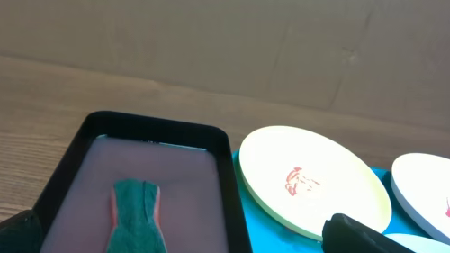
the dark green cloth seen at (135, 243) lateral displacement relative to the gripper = Left 4 cm
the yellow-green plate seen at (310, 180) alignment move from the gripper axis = Right 16 cm / down 16 cm
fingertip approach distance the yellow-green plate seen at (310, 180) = 23 cm
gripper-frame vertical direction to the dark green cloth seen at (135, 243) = Down
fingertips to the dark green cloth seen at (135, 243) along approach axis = 10 cm
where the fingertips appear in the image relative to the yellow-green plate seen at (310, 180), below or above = Below
